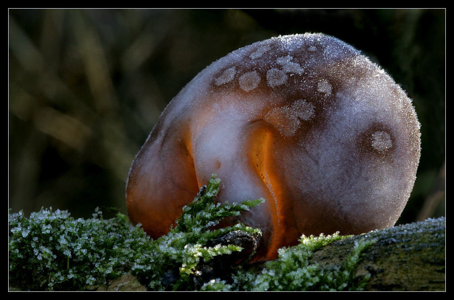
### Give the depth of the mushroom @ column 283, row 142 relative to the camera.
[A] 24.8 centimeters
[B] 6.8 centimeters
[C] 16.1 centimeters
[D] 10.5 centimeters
[D] 10.5 centimeters

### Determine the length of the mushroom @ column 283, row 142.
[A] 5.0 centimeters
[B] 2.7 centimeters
[A] 5.0 centimeters

